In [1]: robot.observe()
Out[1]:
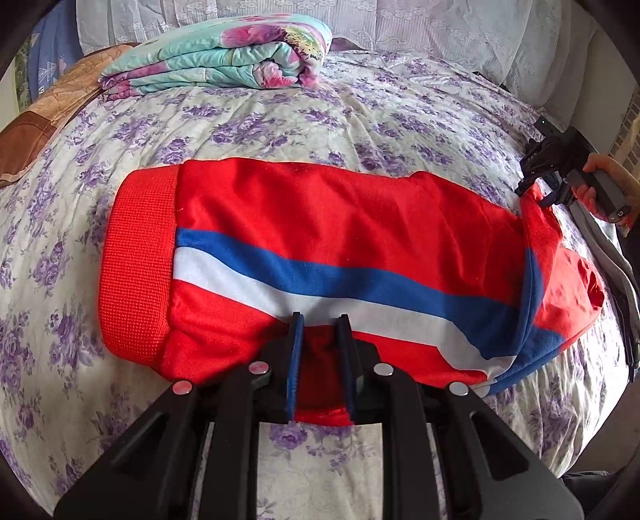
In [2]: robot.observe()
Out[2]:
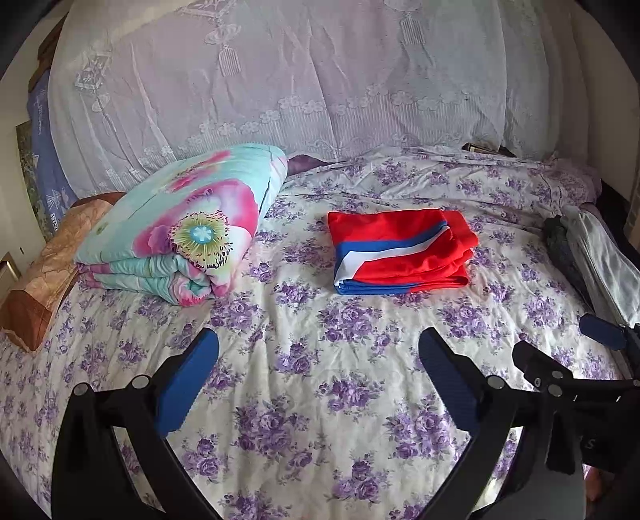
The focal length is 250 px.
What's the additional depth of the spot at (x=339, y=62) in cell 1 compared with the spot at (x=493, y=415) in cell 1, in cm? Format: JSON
{"value_cm": 44.0}
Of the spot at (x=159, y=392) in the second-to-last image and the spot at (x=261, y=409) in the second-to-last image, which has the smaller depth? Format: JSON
{"value": "spot at (x=261, y=409) in the second-to-last image"}
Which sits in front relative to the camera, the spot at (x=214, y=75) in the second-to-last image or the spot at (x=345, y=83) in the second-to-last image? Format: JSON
{"value": "spot at (x=214, y=75) in the second-to-last image"}
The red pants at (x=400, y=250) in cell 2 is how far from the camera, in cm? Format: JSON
{"value_cm": 36.6}
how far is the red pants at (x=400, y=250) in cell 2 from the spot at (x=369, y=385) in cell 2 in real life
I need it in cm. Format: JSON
{"value_cm": 21.1}
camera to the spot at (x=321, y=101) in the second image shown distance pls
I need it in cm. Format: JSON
{"value_cm": 50.5}
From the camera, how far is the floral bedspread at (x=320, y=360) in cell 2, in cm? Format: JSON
{"value_cm": 26.8}
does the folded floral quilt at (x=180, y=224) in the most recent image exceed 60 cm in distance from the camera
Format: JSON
{"value": false}
